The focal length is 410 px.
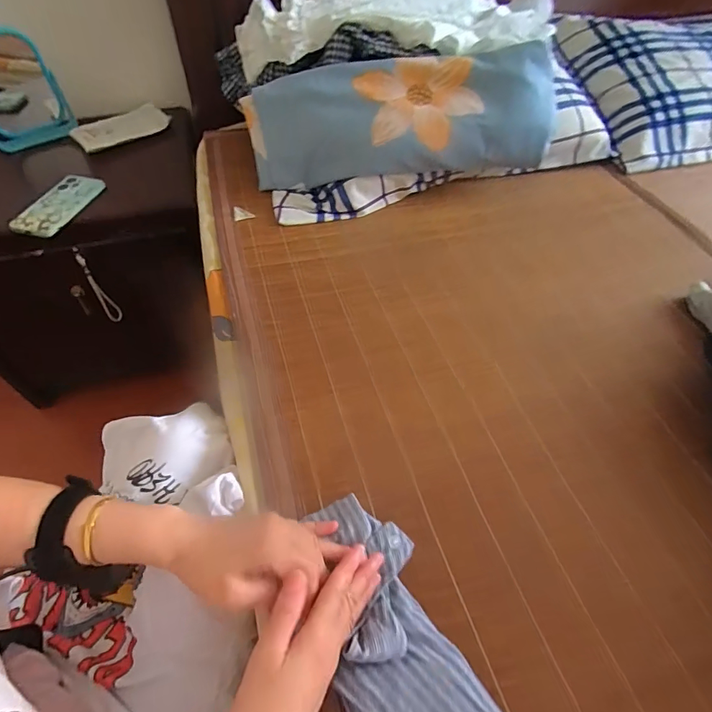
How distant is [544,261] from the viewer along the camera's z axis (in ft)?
2.138

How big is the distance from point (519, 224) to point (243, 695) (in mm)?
713

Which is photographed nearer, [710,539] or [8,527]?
[8,527]

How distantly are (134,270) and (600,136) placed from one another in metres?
0.891

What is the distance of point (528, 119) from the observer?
64.8cm

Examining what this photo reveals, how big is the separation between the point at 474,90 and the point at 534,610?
69.0cm

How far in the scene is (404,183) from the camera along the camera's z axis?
70.6cm

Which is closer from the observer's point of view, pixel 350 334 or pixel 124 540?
pixel 124 540

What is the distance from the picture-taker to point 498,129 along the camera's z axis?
66.3 centimetres

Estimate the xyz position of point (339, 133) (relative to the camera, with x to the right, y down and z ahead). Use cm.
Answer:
(-2.9, -35.3, 66.6)

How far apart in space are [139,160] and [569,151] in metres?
0.828

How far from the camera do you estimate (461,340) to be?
1.822 feet

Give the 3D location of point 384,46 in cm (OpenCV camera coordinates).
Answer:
(4.1, -46.9, 64.4)

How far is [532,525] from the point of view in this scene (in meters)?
0.408

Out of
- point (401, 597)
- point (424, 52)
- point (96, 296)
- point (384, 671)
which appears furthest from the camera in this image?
point (96, 296)

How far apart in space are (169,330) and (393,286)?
53.8 cm

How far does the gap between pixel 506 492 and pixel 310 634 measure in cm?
24.1

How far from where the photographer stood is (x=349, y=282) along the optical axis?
0.606m

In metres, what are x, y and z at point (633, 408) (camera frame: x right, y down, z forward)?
(0.315, 0.060, 0.490)

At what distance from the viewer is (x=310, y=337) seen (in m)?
0.545

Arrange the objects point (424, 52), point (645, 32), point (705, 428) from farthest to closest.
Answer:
point (645, 32) → point (424, 52) → point (705, 428)

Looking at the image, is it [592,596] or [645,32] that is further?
[645,32]

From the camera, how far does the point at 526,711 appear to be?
1.056 ft
